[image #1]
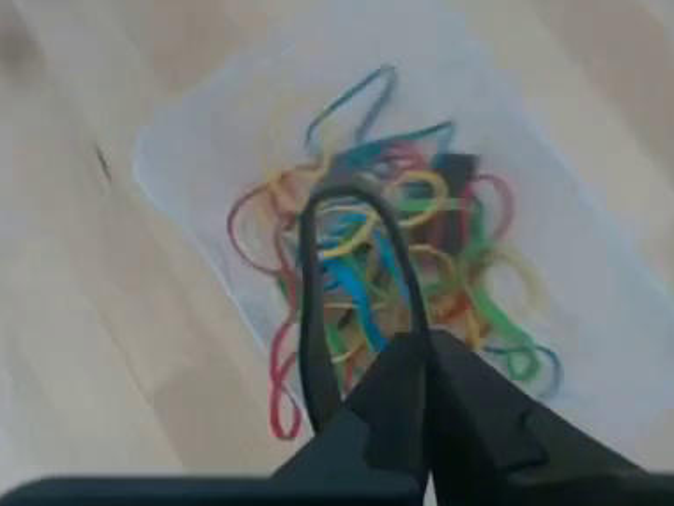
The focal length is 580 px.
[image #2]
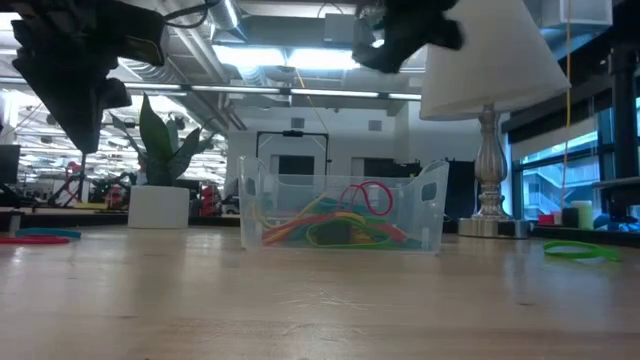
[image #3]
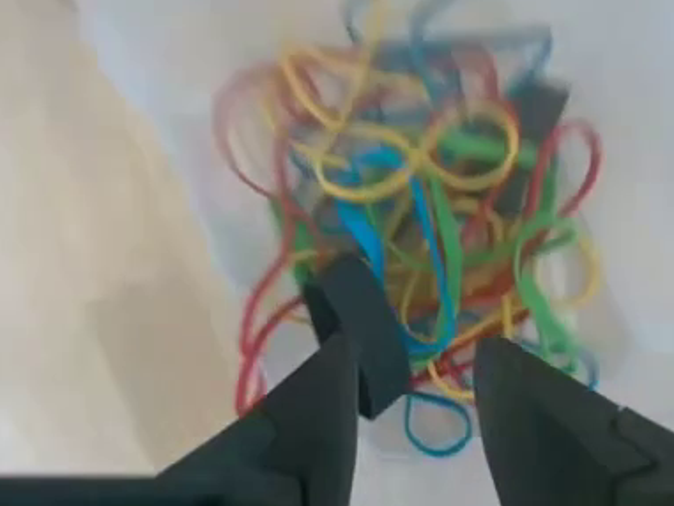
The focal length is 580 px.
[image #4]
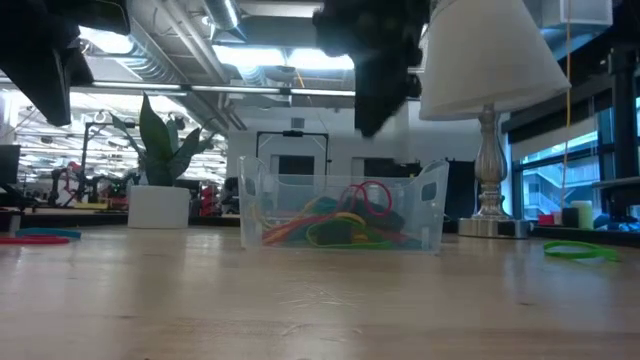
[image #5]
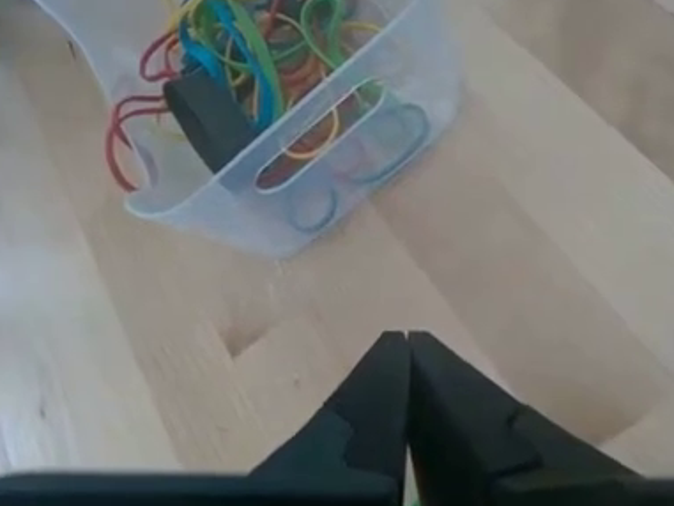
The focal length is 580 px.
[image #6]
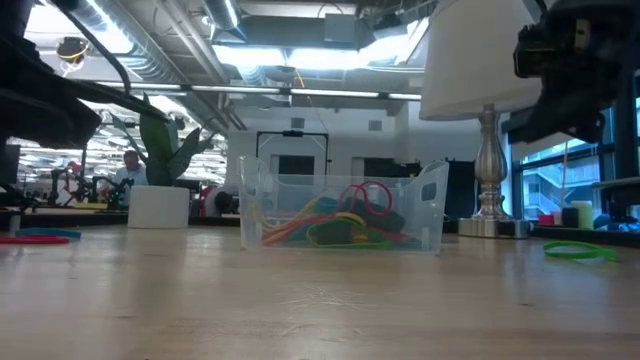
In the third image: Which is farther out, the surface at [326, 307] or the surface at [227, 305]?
surface at [227, 305]
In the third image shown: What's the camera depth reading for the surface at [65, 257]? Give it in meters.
0.235
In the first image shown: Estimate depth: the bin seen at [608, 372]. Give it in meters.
0.270
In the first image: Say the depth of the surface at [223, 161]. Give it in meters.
0.308
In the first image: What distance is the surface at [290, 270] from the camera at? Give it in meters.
0.293
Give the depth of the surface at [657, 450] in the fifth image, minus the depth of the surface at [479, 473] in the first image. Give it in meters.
0.121
